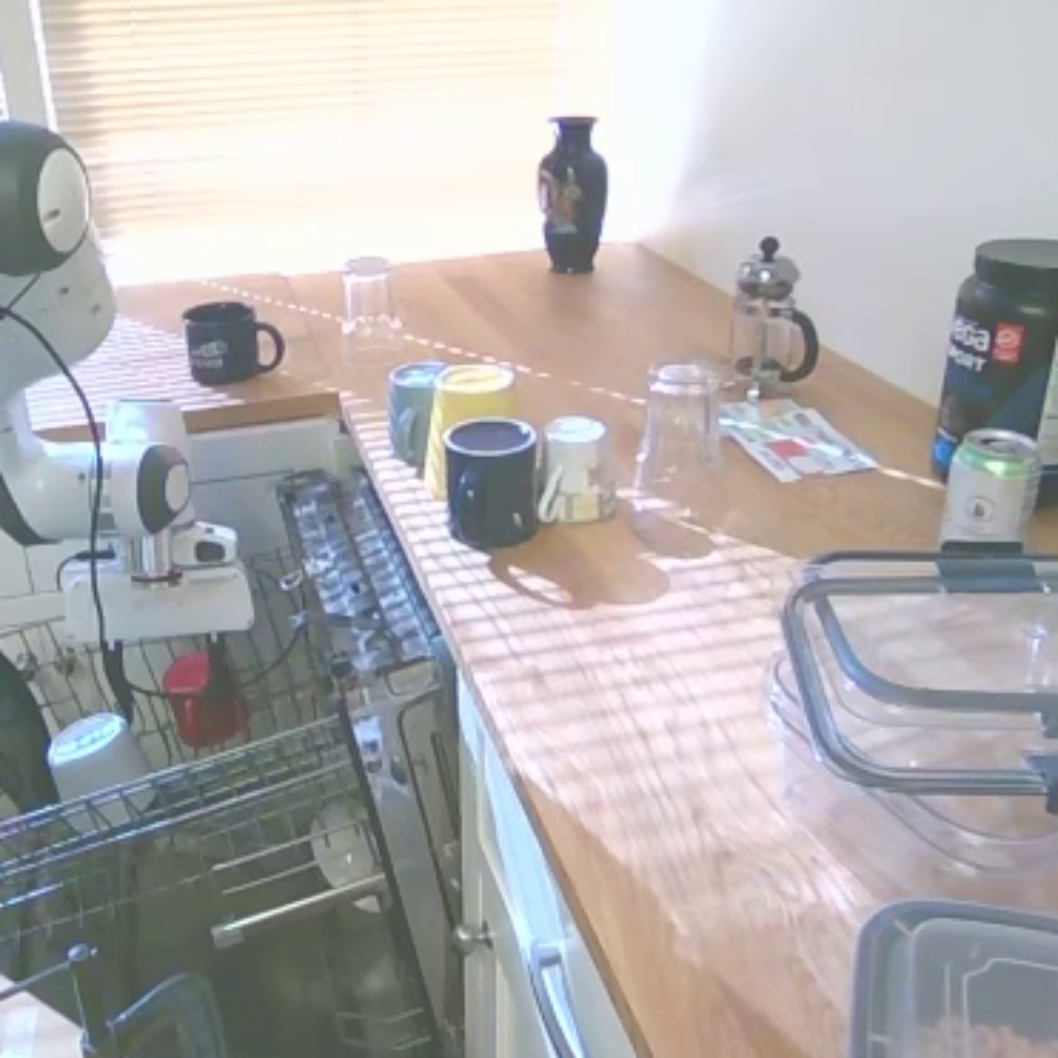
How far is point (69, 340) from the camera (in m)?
0.90
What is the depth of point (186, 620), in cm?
118.6
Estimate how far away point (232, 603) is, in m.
1.19
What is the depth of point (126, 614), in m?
1.18
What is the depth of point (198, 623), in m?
1.19
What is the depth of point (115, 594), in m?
1.18
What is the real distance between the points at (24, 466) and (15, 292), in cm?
24.3
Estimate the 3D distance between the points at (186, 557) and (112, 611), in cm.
10.3
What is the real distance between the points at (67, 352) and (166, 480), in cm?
19.8
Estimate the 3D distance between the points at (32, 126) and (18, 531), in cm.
46.5
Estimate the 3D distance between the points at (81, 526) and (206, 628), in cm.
21.2
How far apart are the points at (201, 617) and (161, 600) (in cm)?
4.6
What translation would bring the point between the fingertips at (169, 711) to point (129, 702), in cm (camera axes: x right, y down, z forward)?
-4.0, -1.3, -1.7
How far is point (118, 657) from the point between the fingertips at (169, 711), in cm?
8.6
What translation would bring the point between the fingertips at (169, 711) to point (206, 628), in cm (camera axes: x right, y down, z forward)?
4.3, -9.4, -1.7
